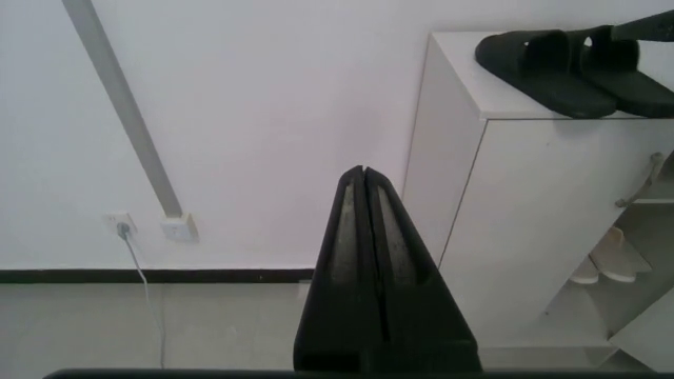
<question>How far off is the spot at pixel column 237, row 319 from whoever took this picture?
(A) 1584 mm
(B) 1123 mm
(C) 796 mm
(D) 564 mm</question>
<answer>(C)</answer>
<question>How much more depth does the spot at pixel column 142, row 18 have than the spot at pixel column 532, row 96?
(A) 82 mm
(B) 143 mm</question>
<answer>(B)</answer>
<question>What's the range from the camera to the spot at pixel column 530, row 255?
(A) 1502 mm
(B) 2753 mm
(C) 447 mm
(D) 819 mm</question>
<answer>(C)</answer>
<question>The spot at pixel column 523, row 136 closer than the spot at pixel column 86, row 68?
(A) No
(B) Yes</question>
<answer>(B)</answer>
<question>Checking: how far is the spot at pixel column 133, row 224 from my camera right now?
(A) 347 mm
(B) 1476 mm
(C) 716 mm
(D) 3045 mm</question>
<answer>(C)</answer>
